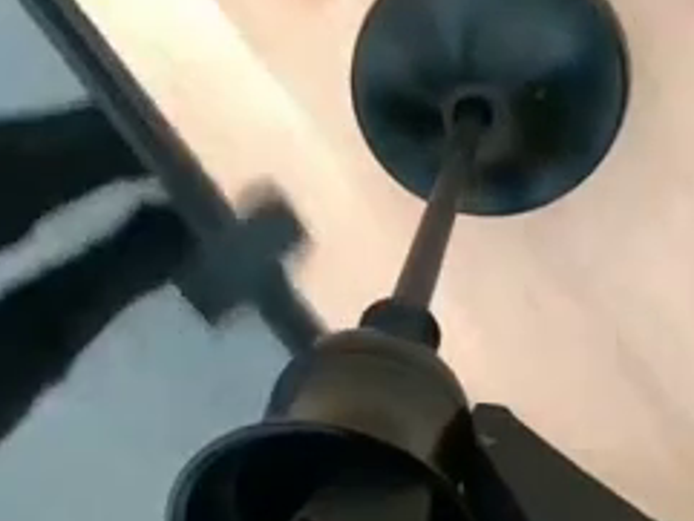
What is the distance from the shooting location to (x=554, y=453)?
0.291 feet

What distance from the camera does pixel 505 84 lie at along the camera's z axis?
7.64 inches

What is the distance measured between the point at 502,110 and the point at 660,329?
131 millimetres

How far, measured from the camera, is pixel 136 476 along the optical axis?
62.05 inches

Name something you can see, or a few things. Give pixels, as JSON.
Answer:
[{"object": "thin stem", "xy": [421, 263]}]

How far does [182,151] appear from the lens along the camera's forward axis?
1.156 ft

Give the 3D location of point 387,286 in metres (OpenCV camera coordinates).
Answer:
(0.014, 0.009, 0.332)

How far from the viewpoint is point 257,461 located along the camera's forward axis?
9.1 cm

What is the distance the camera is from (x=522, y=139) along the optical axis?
0.197 meters

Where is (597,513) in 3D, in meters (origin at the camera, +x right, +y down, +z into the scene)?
(0.020, 0.021, 0.075)

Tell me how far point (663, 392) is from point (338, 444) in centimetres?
23.8

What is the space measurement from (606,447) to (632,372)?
3.0 centimetres

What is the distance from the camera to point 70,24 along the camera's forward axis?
357 millimetres

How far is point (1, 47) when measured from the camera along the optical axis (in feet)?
4.439
